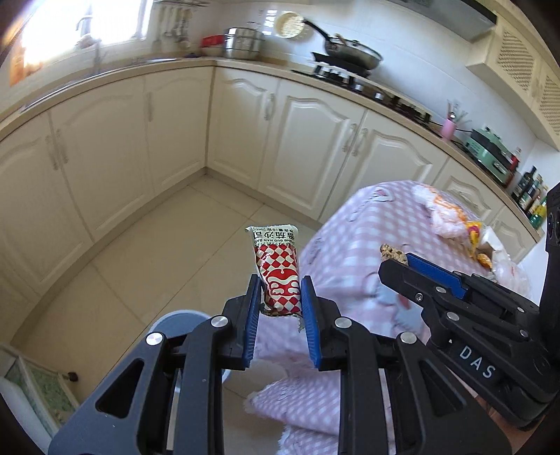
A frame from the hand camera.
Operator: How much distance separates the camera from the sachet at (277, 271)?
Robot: 129 mm.
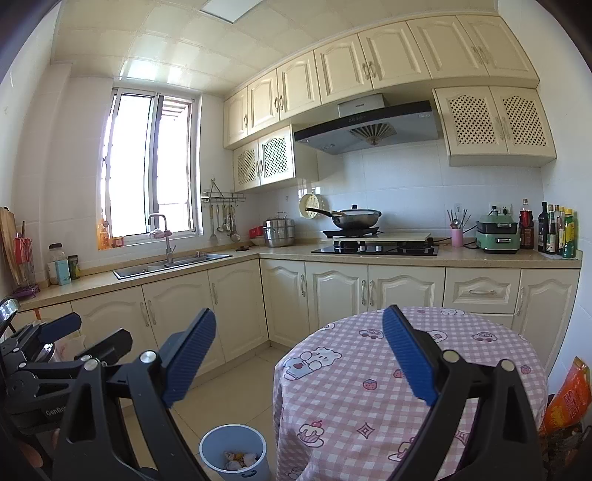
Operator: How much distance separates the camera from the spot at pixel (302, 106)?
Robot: 1409 mm.
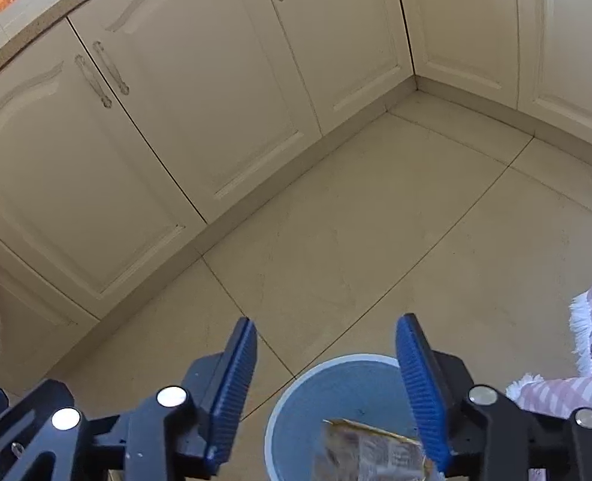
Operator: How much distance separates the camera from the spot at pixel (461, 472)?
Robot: 61 mm.
